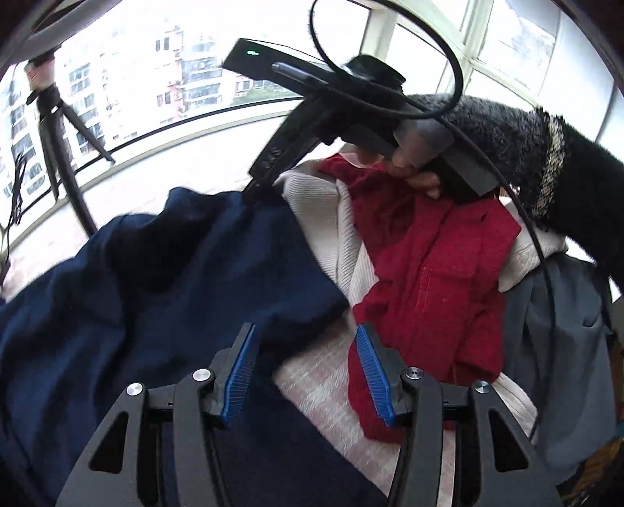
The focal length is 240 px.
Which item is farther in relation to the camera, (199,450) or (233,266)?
(233,266)

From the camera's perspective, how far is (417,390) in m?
0.065

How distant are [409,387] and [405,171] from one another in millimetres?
136

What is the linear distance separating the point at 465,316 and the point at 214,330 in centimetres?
16.3

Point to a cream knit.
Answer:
(343,234)

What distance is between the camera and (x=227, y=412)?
63mm

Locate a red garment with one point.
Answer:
(437, 281)

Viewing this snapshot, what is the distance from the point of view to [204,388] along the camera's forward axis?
7.0 centimetres

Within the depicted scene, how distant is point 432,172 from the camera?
5.69 inches

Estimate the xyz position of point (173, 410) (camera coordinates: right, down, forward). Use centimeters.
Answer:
(-4.4, 4.8, 5.7)

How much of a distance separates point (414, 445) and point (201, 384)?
0.071 metres

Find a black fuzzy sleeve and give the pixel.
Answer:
[507,133]

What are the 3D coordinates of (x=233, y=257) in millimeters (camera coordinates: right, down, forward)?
(-57, -3, 172)

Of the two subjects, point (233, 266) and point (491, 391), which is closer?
point (491, 391)

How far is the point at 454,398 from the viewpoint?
6.1 centimetres

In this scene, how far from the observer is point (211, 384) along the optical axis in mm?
72

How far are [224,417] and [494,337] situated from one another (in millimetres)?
159

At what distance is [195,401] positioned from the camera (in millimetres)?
61

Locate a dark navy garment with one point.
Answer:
(156, 293)

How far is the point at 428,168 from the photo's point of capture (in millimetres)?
145
